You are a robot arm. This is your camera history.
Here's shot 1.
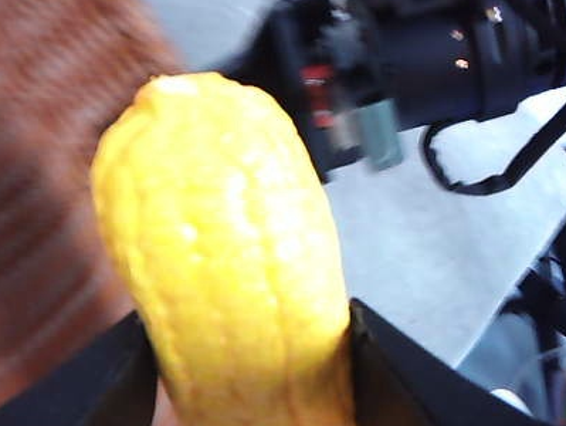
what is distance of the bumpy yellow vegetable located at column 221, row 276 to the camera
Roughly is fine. Depth: 0.09m.
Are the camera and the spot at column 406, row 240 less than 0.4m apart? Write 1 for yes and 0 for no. 0
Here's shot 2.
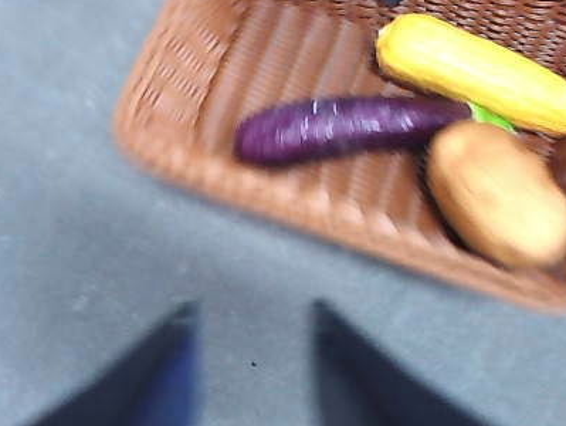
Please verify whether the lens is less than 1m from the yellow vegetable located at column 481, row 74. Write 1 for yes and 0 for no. 1
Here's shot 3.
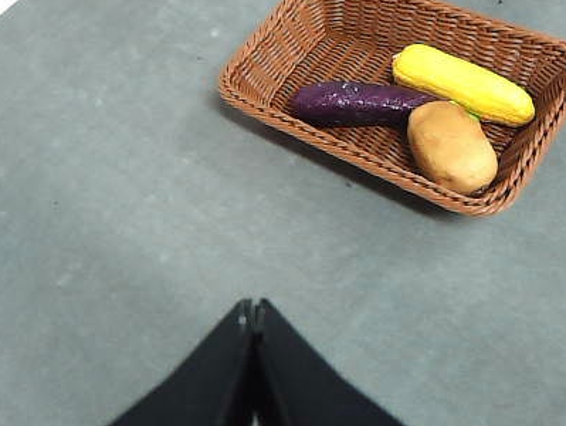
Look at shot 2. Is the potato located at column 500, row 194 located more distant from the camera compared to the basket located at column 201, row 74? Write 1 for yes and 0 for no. 0
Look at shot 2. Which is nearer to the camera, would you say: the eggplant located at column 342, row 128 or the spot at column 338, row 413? It's the spot at column 338, row 413.
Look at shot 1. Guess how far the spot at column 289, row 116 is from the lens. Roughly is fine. Roughly 0.24m.
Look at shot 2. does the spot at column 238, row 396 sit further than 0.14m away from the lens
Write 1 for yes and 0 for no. 0
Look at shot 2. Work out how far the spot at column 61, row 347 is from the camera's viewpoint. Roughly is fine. Somewhere near 0.55m.
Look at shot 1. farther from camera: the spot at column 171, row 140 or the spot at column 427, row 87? The spot at column 427, row 87 is further away.
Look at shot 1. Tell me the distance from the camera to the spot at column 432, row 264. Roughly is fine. I'd say 0.59m.
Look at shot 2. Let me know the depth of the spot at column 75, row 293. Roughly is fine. Its depth is about 0.57m.
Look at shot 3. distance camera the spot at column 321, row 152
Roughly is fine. It's roughly 0.63m from the lens.
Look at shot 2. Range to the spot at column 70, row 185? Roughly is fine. The camera is 0.61m from the spot at column 70, row 185.
